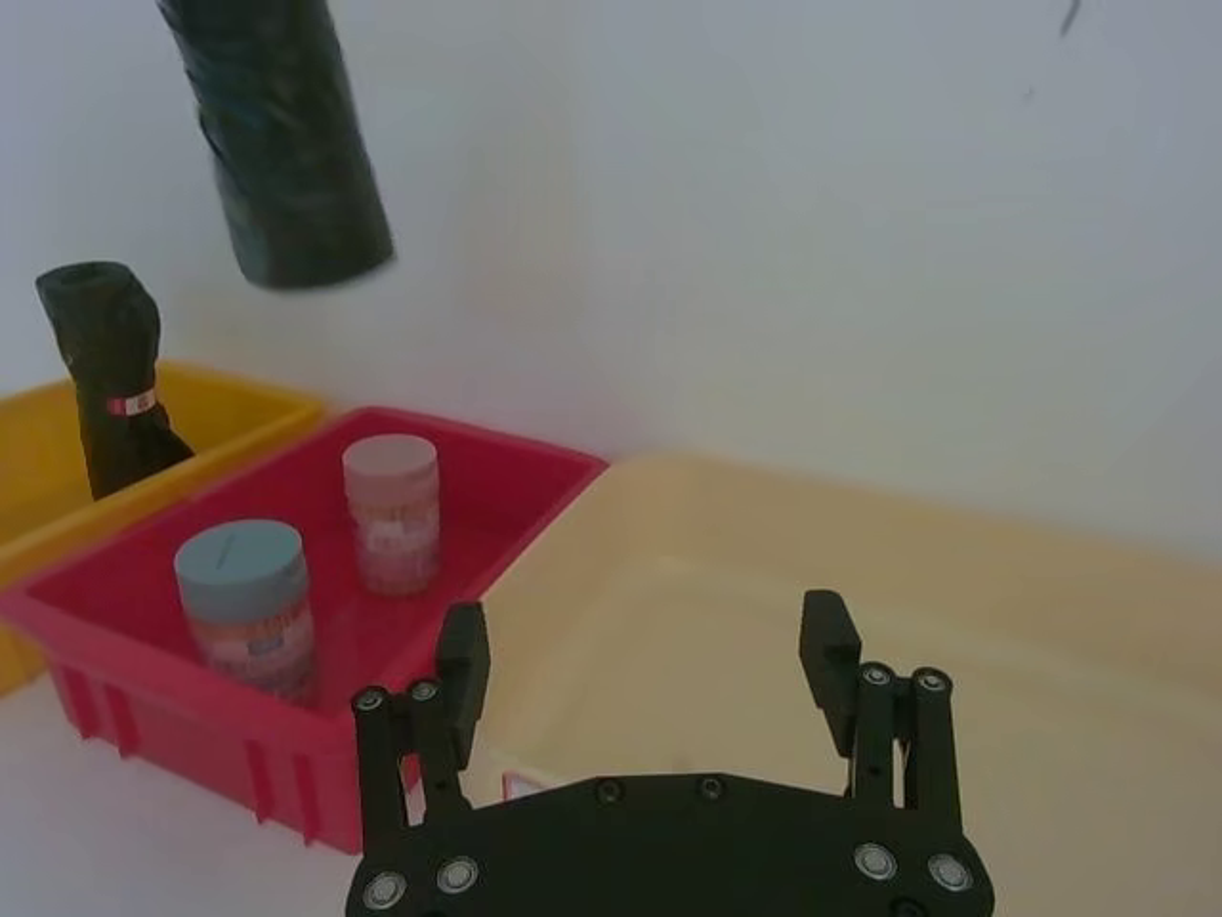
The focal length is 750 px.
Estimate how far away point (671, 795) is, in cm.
11.1
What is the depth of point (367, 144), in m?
0.437
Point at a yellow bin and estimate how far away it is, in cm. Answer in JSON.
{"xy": [231, 419], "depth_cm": 52.0}
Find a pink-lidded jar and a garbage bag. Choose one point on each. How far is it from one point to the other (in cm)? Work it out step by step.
Pink-lidded jar: at (392, 482), depth ≈ 38.9 cm
Garbage bag: at (104, 316), depth ≈ 39.3 cm
Offset across the image ≈ 17.8 cm
Depth offset = 39.3 − 38.9 = 0.4 cm
Straight-line distance = √(offset across the image² + depth offset²) = √(17.8² + 0.4²) = 17.8 cm
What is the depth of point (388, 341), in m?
0.486
